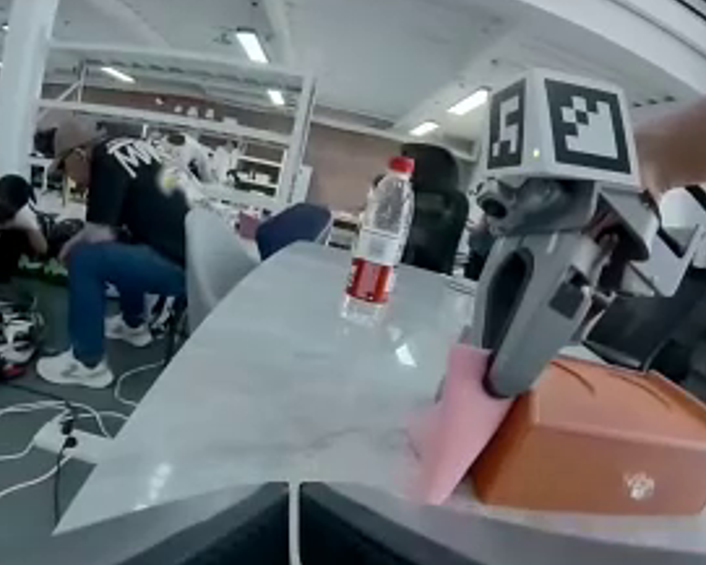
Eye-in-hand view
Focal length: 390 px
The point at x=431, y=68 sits 4.241 m from the camera.
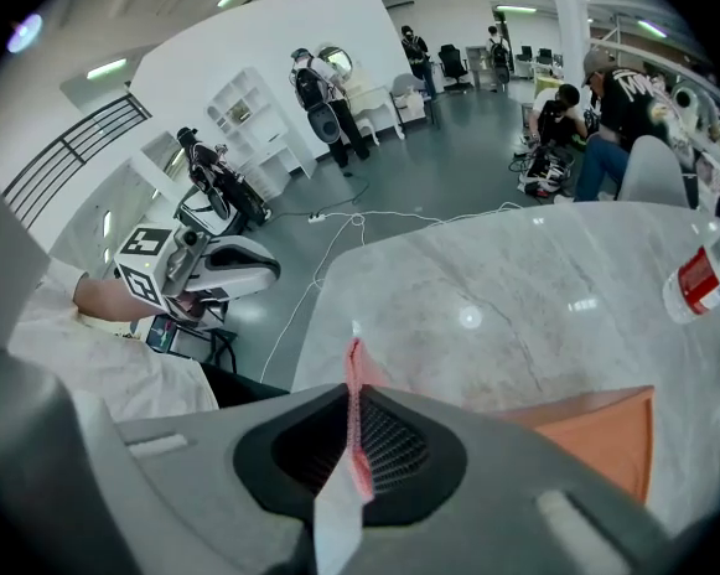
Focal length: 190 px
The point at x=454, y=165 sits 1.473 m from the camera.
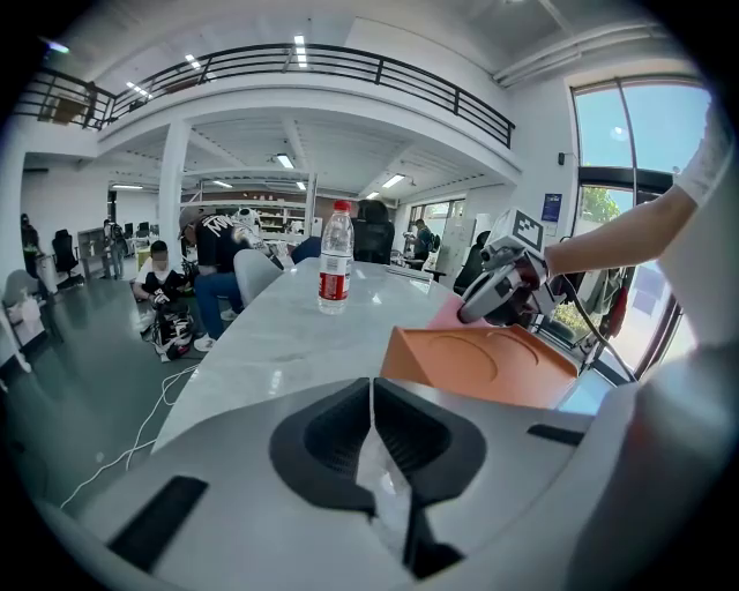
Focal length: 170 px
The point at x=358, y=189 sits 5.336 m from the camera.
